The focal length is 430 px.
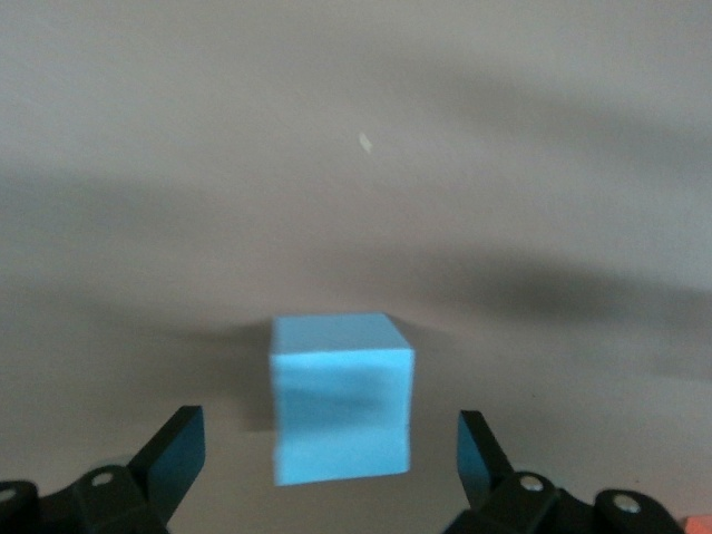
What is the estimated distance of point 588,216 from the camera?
0.832 ft

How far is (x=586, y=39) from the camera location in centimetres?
23.5

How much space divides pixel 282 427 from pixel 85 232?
0.443 feet

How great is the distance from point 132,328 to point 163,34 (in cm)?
14.4

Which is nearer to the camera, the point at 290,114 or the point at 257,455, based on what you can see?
the point at 290,114

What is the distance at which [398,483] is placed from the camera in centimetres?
26.1

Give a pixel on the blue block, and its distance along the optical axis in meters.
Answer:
(341, 396), 0.182 meters

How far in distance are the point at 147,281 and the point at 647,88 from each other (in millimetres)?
297

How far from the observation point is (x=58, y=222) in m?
0.208

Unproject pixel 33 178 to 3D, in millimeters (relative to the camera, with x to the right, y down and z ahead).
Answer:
(-151, -41, 203)

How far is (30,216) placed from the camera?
205 mm

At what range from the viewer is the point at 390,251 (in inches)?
9.28

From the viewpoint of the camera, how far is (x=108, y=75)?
0.660 ft

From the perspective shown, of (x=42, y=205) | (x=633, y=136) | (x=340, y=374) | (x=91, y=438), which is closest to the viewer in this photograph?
(x=340, y=374)

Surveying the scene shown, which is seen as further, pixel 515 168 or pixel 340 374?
pixel 515 168

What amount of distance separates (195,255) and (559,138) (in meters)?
0.209

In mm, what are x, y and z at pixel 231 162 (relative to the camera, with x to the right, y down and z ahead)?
(-62, -52, 216)

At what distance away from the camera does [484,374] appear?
258mm
